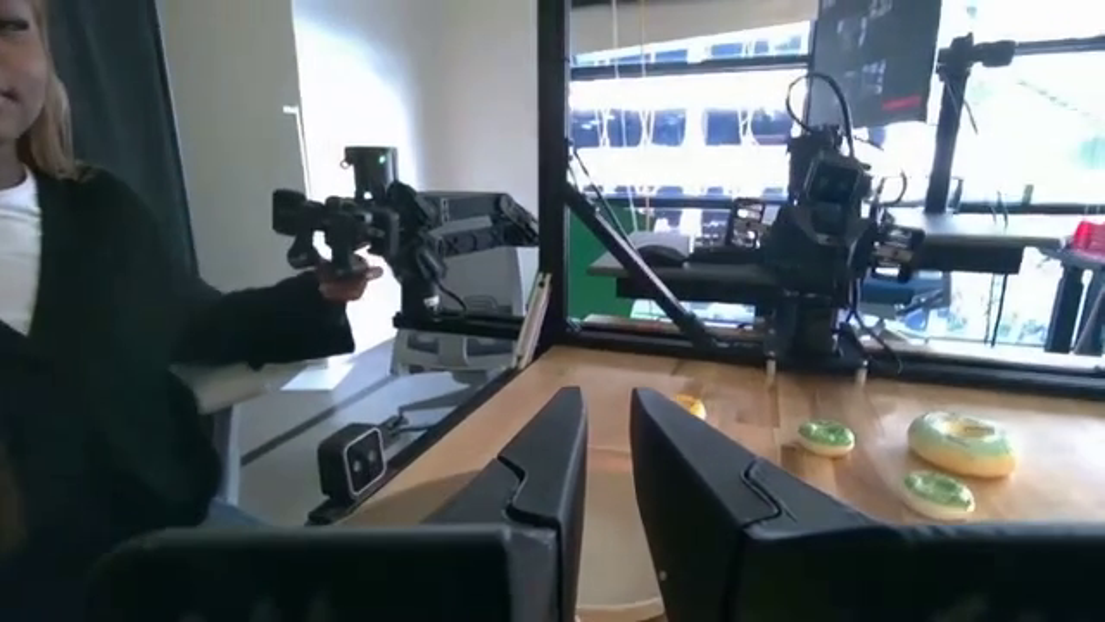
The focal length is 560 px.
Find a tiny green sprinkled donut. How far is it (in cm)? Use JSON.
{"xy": [826, 437], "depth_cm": 52.3}
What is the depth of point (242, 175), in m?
2.63
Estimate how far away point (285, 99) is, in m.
2.51
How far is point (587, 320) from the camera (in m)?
0.89
